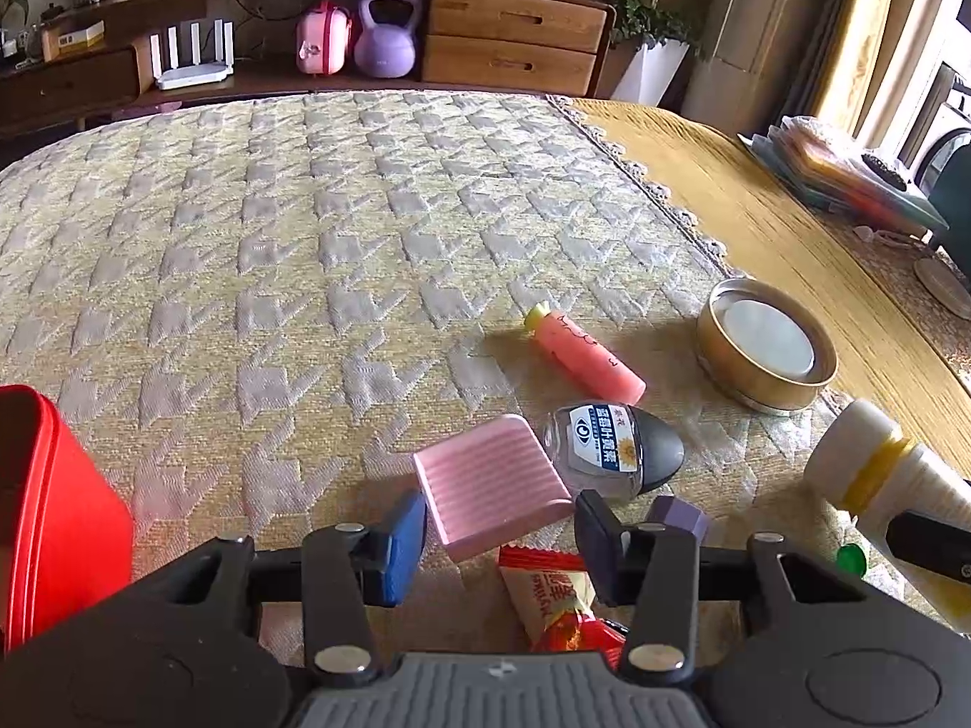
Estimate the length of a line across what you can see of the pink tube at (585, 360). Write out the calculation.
Physical size ≈ 6.0 cm
Edges: (529, 312), (636, 404)
Size in pixels = √((636 − 529)² + (404 − 312)²) = 141 px
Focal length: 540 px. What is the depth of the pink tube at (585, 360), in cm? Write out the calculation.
Distance = focal length × physical size ÷ size in pixels = 540 × 6.0 ÷ 141 = 23.0 cm
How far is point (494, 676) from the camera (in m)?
0.06
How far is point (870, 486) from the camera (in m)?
0.17
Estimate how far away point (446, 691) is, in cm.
5.5
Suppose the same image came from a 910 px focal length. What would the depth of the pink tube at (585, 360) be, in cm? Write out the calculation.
Distance = focal length × physical size ÷ size in pixels = 910 × 6.0 ÷ 141 = 38.7 cm
